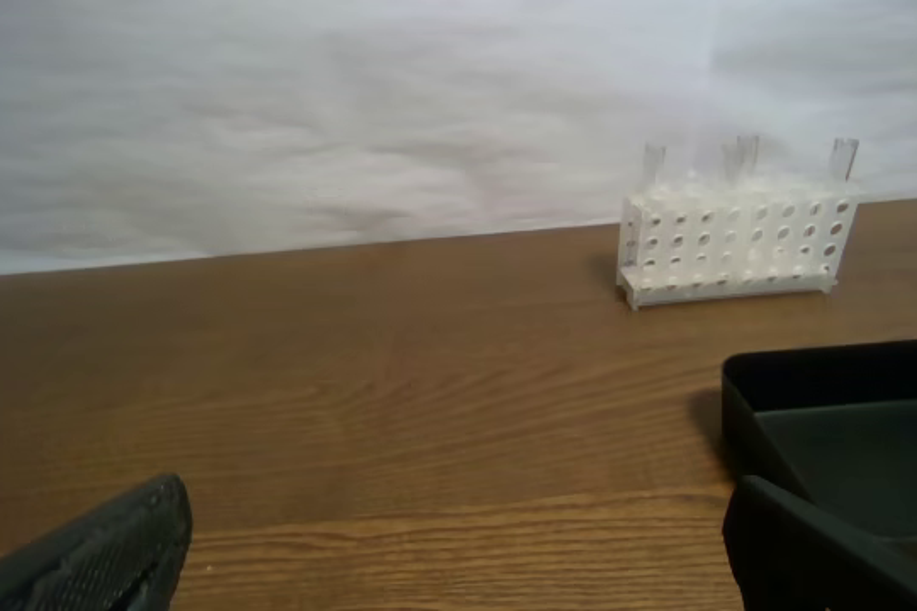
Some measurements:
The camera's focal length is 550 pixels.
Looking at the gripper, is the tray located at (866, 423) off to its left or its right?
Right, no doubt.

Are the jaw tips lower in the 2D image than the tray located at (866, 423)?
Yes.

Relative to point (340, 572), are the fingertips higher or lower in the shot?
In the shot, the fingertips appear higher than point (340, 572).

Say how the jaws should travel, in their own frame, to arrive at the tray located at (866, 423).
It's 24.6 cm to the right, 13.7 cm down and 20.3 cm forward in the gripper's frame.

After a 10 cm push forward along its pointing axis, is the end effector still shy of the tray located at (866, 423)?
Yes.

